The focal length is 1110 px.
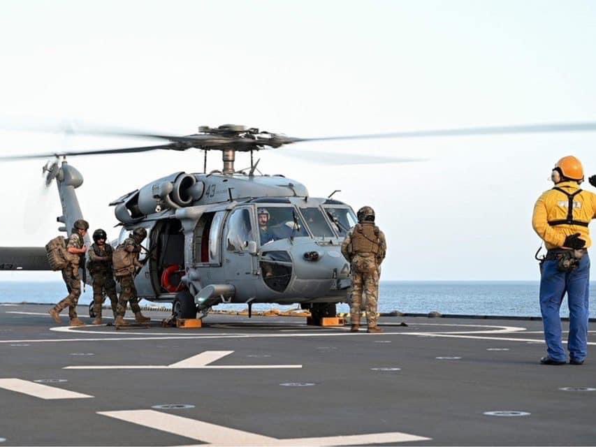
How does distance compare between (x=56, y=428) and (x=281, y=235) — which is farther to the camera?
(x=281, y=235)

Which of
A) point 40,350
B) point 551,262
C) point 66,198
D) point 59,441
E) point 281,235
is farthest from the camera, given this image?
point 66,198

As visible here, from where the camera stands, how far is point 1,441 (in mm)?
5724

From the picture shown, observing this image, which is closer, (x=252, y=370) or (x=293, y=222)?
(x=252, y=370)

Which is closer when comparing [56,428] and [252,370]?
[56,428]

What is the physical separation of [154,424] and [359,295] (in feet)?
36.3

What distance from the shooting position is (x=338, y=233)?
19005 mm

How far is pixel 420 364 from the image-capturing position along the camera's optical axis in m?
10.5

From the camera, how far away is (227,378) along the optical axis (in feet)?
29.9

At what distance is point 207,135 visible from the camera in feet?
65.9

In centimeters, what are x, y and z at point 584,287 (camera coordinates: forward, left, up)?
(1053, -271, -61)

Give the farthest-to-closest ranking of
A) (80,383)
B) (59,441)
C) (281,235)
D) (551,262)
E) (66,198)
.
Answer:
(66,198) > (281,235) > (551,262) > (80,383) > (59,441)

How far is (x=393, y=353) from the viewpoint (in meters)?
12.2

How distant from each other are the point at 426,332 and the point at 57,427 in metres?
10.9

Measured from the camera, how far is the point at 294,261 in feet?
59.6

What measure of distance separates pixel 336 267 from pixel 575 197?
26.6 ft

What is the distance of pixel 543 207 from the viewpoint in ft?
34.3

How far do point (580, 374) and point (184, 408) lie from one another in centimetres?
390

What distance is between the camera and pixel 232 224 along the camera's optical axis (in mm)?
19071

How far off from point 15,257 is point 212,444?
3162 centimetres

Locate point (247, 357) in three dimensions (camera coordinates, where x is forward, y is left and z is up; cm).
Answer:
(1145, 52, -139)

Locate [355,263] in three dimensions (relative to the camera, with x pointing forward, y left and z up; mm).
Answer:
(17116, -884, -620)

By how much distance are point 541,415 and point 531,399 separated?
86 centimetres
